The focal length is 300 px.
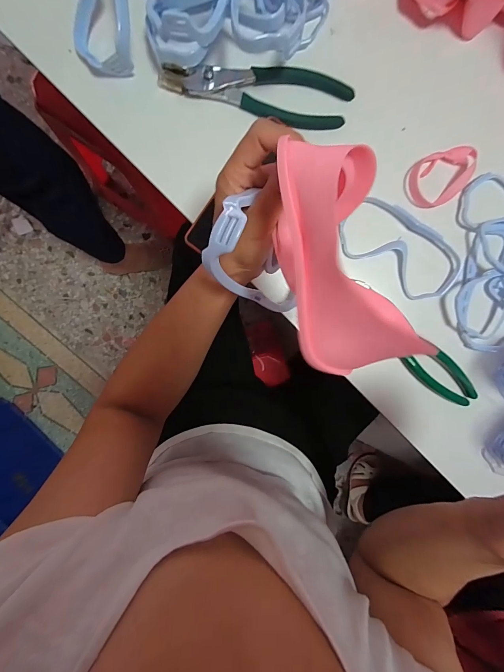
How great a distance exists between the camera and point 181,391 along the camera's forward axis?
1.129 ft

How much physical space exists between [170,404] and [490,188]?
44.0 centimetres

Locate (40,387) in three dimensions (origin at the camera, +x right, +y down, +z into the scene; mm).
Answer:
(-784, 190, 1131)

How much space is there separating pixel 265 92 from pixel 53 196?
0.503 m

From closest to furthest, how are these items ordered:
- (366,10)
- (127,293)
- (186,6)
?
(186,6)
(366,10)
(127,293)

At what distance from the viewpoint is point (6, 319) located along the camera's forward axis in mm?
1109

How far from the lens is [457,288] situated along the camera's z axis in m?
0.352

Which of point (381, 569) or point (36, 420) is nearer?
point (381, 569)

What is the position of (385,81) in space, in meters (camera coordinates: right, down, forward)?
(0.148, -0.283, 0.338)

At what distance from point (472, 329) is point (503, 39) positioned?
32.7 centimetres

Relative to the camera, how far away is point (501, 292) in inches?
13.90

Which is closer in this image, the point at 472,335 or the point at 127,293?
the point at 472,335

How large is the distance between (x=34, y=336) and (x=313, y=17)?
120.9 centimetres

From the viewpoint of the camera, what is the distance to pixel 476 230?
343mm

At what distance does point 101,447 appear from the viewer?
25.9 cm

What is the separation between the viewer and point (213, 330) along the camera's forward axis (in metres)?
0.304

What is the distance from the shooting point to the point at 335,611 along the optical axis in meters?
0.206

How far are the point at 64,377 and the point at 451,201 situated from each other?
4.138 feet

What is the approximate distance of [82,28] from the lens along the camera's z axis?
0.314 meters

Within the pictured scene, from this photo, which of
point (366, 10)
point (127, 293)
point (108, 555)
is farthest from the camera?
point (127, 293)

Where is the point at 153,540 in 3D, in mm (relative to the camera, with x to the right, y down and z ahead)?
(-66, 135, 202)

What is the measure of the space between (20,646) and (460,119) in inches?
21.73

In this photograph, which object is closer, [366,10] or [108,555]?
[108,555]
